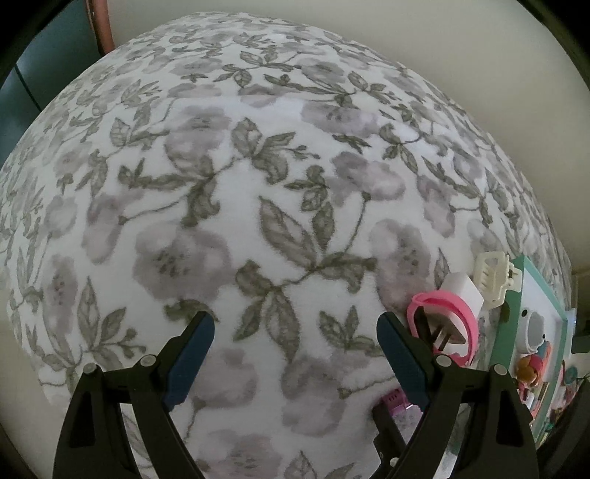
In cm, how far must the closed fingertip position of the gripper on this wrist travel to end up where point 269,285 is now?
2.6

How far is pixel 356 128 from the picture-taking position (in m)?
0.191

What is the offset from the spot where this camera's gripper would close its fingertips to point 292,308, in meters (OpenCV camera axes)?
(-0.001, 0.001, 0.013)

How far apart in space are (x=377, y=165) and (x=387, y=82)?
0.189 metres

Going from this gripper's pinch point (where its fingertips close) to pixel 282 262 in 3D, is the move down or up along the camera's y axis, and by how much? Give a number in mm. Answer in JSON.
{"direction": "up", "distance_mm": 29}

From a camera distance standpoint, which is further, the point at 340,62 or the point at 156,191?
the point at 340,62

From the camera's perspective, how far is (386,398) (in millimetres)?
132

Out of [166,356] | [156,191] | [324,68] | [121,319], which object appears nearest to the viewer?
[166,356]

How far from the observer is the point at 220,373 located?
125 millimetres

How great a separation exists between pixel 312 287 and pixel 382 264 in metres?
0.057

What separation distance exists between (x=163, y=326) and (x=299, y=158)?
16.3 cm

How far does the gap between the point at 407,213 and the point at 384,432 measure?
173 millimetres

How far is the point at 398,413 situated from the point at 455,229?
0.175 metres

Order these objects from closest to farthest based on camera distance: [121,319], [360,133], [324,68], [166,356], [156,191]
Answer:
[166,356] → [121,319] → [156,191] → [360,133] → [324,68]

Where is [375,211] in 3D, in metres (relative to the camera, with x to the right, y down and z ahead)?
(0.065, -0.034, 0.172)

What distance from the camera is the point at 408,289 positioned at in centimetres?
15.9

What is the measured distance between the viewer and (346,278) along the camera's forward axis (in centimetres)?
15.4

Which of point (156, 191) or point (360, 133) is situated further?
point (360, 133)

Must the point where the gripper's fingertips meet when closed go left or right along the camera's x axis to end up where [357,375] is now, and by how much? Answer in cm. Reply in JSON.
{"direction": "right", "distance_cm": 4.4}

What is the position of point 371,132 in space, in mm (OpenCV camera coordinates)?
(78, -123, 196)

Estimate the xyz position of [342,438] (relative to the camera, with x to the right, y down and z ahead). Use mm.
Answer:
(35, 134, 121)

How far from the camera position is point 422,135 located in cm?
19.5

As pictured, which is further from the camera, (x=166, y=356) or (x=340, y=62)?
(x=340, y=62)

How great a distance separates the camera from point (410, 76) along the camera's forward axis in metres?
0.265

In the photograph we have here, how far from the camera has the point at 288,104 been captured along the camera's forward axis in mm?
182

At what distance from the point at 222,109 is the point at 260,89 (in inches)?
2.10

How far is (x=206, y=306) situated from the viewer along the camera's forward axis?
0.136m
